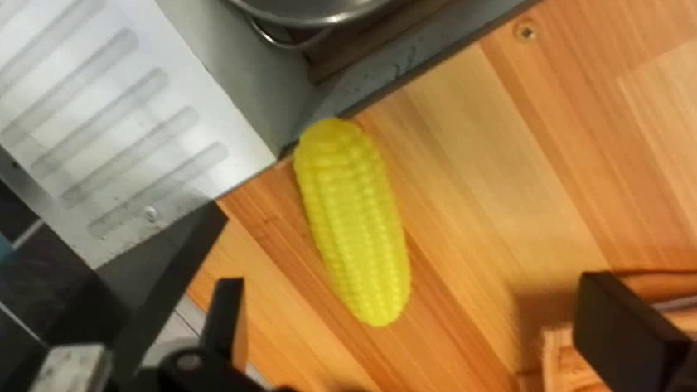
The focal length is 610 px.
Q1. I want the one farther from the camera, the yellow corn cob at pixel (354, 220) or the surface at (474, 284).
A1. the surface at (474, 284)

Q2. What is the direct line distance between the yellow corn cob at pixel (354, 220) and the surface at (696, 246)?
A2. 13.1 centimetres

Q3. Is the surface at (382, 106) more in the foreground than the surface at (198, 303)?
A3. yes

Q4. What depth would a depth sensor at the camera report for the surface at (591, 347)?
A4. 14.9 centimetres

